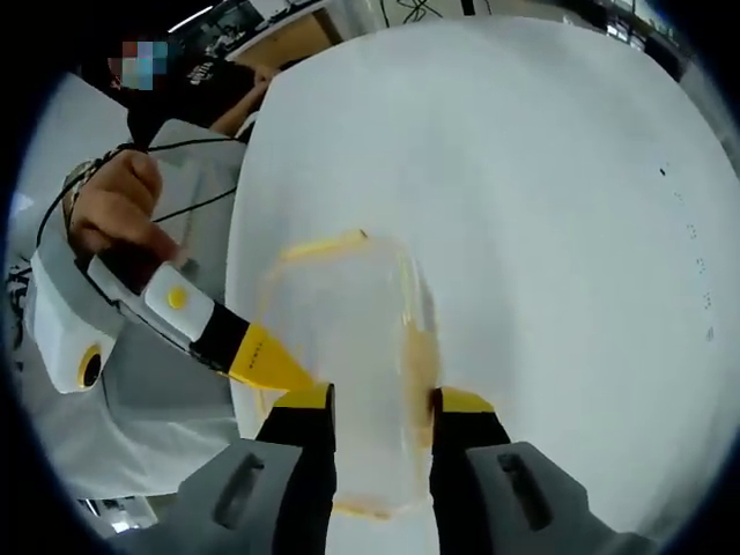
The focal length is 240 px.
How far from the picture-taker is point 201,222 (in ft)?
0.94

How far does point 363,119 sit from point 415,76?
11.1 cm

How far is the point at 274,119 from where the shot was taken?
13.10 inches

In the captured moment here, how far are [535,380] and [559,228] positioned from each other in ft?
0.42

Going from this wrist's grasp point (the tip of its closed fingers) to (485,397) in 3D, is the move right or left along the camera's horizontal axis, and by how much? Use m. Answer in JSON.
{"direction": "right", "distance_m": 0.072}

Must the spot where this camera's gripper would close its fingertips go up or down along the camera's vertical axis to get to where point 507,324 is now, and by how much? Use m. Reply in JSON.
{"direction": "up", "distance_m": 0.022}

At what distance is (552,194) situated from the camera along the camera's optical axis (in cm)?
17.3

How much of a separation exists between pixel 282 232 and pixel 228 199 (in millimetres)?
164

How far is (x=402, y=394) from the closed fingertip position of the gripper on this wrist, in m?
0.07

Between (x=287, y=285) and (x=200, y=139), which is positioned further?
(x=200, y=139)

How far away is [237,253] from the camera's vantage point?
0.921 feet

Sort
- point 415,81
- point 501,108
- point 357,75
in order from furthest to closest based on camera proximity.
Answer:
point 357,75 → point 415,81 → point 501,108

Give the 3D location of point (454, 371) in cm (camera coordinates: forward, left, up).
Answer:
(17.5, -5.9, -7.0)

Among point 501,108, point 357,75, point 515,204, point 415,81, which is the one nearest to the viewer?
point 515,204

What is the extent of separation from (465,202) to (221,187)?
357 millimetres

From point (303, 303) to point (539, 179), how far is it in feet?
0.84

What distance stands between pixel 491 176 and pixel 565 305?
5.20 inches

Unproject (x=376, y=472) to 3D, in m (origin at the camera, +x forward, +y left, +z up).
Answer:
(0.174, 0.002, -0.175)

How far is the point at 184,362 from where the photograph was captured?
0.22m

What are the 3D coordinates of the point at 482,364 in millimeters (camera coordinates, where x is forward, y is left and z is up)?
(169, -80, -64)

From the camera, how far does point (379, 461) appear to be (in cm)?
17.6

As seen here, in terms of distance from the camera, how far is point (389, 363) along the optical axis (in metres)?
0.19

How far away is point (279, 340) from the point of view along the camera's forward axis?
0.762 ft

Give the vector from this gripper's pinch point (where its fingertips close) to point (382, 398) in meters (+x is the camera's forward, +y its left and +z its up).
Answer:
(0.061, 0.008, -0.043)

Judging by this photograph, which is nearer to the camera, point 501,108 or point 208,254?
point 501,108

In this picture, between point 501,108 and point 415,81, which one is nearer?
point 501,108

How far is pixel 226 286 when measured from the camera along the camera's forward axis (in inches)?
10.90
